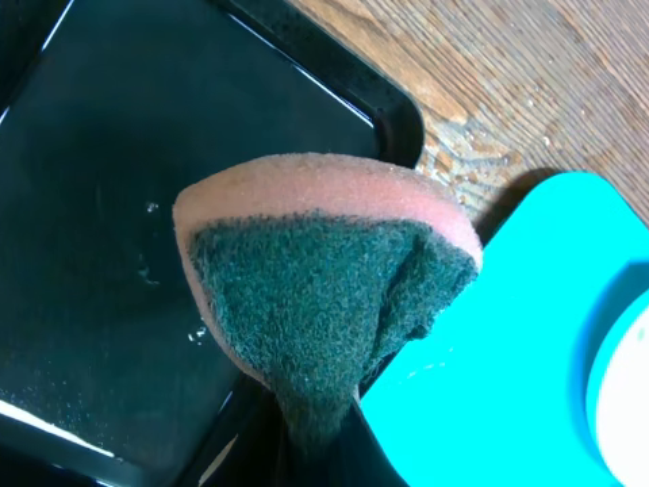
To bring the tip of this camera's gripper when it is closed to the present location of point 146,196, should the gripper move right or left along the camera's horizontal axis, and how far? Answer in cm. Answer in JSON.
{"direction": "left", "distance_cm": 8.8}

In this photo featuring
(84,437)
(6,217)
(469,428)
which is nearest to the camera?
(6,217)

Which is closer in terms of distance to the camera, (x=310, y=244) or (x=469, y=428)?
(x=310, y=244)

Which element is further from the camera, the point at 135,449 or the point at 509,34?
the point at 509,34

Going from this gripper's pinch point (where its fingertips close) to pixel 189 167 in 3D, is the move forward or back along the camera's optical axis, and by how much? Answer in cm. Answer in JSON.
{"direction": "forward", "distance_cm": 13.6}

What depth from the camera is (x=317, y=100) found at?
0.24 metres

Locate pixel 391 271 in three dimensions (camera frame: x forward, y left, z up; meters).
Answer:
(0.071, -0.011, -0.004)

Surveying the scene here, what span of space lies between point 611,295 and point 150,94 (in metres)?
0.33

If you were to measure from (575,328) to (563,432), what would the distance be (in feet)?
0.26

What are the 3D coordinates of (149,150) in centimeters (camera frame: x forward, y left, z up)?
(22.4, 9.1, 4.8)

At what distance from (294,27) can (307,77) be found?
32 mm

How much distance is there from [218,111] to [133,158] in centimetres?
5.1

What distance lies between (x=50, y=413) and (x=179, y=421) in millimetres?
68

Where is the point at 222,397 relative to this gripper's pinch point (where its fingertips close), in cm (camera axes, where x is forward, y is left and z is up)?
(15.7, 5.4, -5.5)

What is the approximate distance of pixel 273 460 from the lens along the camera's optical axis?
61mm

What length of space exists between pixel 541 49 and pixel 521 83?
25mm

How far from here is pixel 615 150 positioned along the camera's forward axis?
12.20 inches

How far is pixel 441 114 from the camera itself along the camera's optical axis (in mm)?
270

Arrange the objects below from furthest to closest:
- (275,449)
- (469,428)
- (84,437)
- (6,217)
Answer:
(469,428), (84,437), (6,217), (275,449)

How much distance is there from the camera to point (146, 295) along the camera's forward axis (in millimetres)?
233

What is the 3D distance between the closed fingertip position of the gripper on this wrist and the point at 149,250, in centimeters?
16.5

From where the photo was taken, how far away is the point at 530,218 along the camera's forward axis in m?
0.29

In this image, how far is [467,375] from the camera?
0.979 ft

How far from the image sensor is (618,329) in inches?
12.33

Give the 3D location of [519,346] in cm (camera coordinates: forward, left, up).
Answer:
(30.7, -13.5, -7.1)

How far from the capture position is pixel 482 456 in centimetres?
31.1
